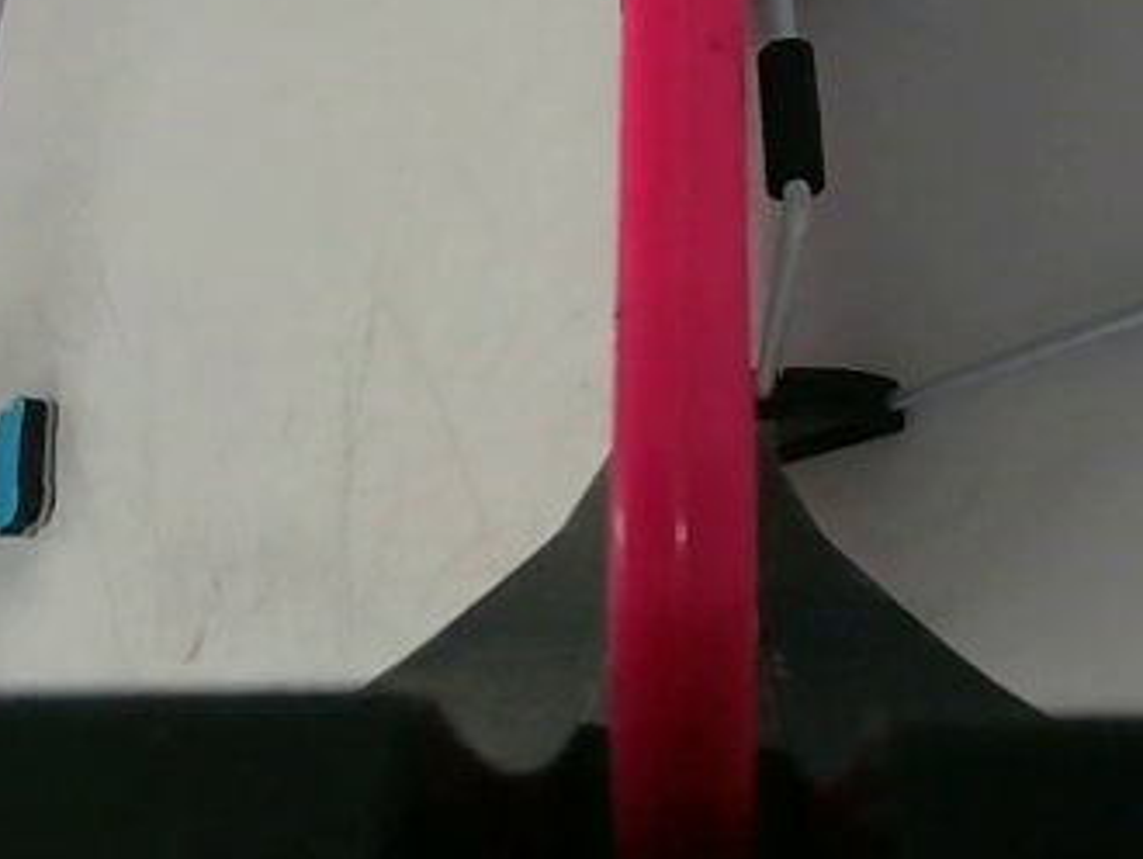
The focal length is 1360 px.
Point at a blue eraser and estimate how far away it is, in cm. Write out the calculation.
Location: (22, 503)
Edge pixels: (22, 400), (22, 535)
Apparent size = 535 - 400 = 135 px
True size ~ 7.2 cm
Distance = focal length * true size / apparent size = 1360 * 7.2 / 135 = 72.5 cm
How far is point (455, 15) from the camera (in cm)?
52.2
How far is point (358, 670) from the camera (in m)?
0.474
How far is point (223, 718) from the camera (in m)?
0.034
